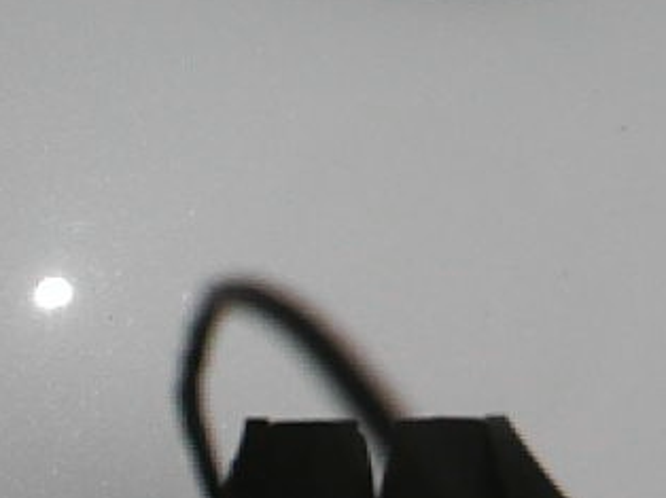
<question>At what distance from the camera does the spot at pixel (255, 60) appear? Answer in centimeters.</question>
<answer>About 45.3 cm.</answer>
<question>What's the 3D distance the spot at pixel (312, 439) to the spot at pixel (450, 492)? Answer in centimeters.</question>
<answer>About 1.9 cm apart.</answer>
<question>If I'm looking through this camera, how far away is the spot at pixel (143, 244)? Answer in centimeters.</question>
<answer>39.6 cm from the camera.</answer>
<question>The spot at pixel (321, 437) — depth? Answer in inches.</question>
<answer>4.3 in, roughly.</answer>
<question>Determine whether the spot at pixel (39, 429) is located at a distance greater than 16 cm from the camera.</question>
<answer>Yes.</answer>
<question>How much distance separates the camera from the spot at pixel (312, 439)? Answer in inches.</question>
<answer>About 4.3 in.</answer>
